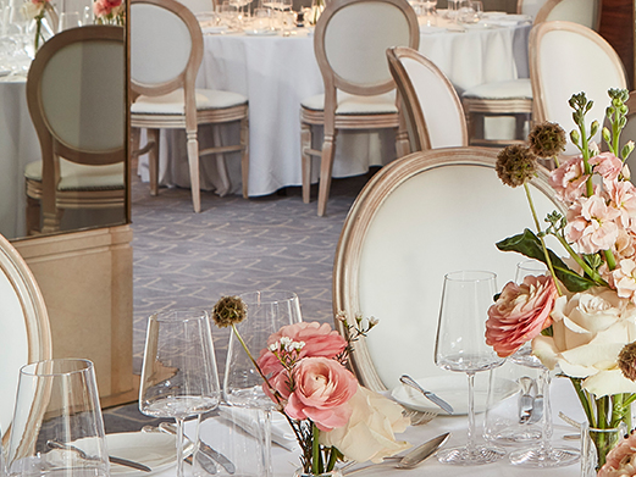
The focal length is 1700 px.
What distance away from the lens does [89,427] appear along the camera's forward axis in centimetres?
169

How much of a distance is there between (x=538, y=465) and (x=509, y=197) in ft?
2.91

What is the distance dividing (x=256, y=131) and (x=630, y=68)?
1848 millimetres

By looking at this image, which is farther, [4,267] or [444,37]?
[444,37]

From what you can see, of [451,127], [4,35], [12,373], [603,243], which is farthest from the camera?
[451,127]

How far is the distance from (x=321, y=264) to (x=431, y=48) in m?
1.95

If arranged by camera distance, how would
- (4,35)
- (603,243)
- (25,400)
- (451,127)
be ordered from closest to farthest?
(603,243) → (25,400) → (4,35) → (451,127)

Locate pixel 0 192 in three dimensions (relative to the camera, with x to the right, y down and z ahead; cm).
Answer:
(-78, -11, 451)

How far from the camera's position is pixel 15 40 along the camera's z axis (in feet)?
14.7

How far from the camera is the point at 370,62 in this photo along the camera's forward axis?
796cm

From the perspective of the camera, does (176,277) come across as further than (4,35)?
Yes

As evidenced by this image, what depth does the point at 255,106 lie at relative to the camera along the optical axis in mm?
8407

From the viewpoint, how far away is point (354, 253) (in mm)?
2600

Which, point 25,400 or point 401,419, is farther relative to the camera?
point 25,400

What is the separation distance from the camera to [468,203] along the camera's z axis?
2709 mm

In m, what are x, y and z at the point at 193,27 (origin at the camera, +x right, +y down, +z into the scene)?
(-0.53, -0.94, 7.86)

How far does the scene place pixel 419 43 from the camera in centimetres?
805

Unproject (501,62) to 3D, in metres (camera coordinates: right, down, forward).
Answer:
(0.94, -0.91, 8.84)

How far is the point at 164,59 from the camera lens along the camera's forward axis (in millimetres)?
7988

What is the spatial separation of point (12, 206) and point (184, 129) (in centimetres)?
385

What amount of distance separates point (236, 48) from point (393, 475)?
665cm

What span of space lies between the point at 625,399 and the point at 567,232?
20 cm

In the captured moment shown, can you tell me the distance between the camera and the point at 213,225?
786cm
